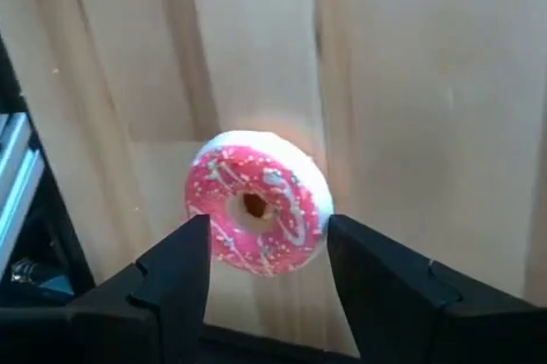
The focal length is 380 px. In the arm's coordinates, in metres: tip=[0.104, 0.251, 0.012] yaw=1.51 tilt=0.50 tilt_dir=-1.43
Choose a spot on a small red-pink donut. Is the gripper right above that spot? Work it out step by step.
Small red-pink donut: pixel (258, 216)
Where the gripper would land: (282, 223)
Offset right in the image ≈ -0.010 m
Offset up in the image ≈ -0.003 m
Image right, in the arm's axes = (cos(yaw), sin(yaw)) = (cos(1.51), sin(1.51)) = (0.061, 0.998)
Image up, in the arm's axes = (-sin(yaw), cos(yaw)) = (-0.998, 0.061)
Move = offset right * image right + offset up * image up = -0.010 * (0.061, 0.998) + (-0.003) * (-0.998, 0.061) = (0.002, -0.010) m
Target = tip + move = (0.104, 0.251) + (0.002, -0.010) = (0.106, 0.241) m
Distance to move = sqrt(0.002^2 + (-0.010)^2) = 0.010 m
Lined up (within 0.02 m)? 0.010 < 0.02, so yes
